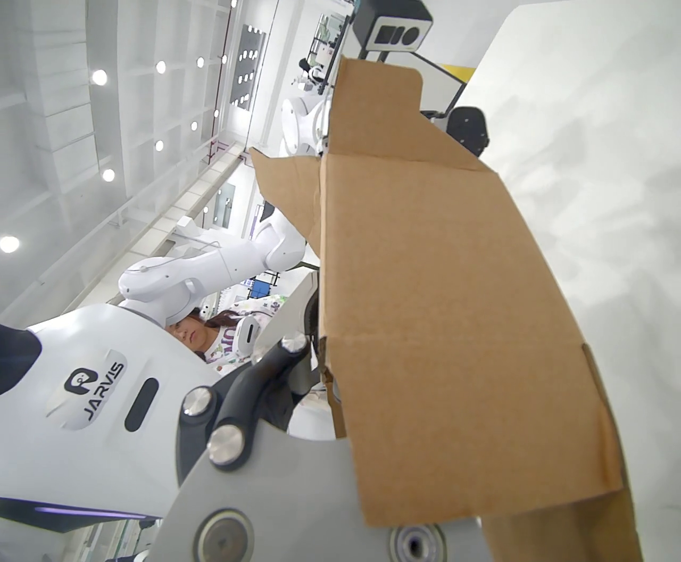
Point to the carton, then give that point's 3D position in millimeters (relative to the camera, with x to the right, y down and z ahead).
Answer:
(441, 320), at (28, 14, 66)

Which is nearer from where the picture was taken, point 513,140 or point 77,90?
point 513,140

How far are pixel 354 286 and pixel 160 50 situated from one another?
6.487 m

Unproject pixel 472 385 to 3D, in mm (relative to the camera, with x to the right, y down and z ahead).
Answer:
(33, 29, 59)

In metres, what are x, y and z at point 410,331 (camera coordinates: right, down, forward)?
(0.019, 0.017, 0.064)

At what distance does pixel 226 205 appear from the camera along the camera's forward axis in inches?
244.24

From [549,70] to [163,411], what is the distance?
707 millimetres

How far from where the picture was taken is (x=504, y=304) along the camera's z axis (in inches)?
2.68

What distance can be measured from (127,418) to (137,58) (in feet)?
19.522

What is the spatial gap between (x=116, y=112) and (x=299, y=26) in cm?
401.5

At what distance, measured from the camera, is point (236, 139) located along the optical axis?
6.576 m

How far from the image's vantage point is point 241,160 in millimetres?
6356

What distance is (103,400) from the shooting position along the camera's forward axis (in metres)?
0.282

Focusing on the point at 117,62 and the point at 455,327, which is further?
the point at 117,62

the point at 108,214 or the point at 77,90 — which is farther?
the point at 108,214

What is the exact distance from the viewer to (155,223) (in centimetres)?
538.7

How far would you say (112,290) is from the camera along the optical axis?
4.299m

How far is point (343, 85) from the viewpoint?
105 millimetres
